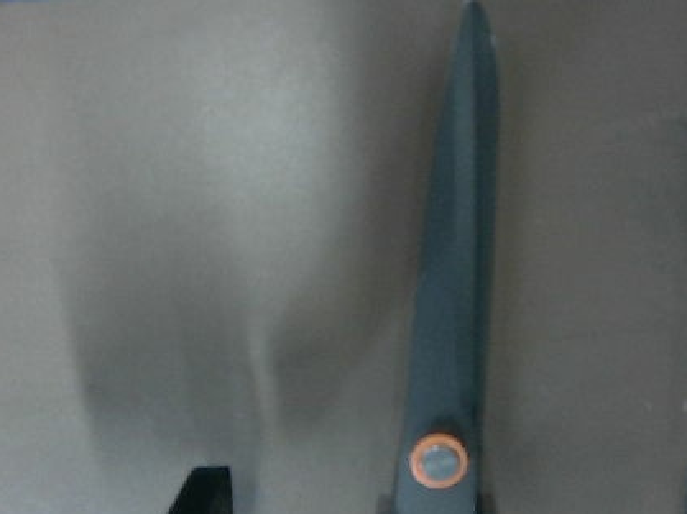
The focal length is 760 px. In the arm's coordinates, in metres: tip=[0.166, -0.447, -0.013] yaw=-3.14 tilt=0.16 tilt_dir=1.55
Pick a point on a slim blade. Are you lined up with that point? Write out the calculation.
Slim blade: at (457, 258)
Where the gripper would land: (454, 483)
Error right in the image: about -0.001 m
Error up in the image: about 0.053 m
Image right, in the arm's axes = (cos(yaw), sin(yaw)) = (cos(-3.14), sin(-3.14)) = (-1.000, -0.002)
Image up, in the arm's axes = (-sin(yaw), cos(yaw)) = (0.002, -1.000)
Move = error right * image right + error up * image up = -0.001 * (-1.000, -0.002) + 0.053 * (0.002, -1.000) = (0.001, -0.053) m
New position = tip + move = (0.166, -0.447) + (0.001, -0.053) = (0.167, -0.500) m
Distance to move = sqrt(0.001^2 + (-0.053)^2) = 0.053 m
Lined up (within 0.02 m)? 0.053 >= 0.02, so no
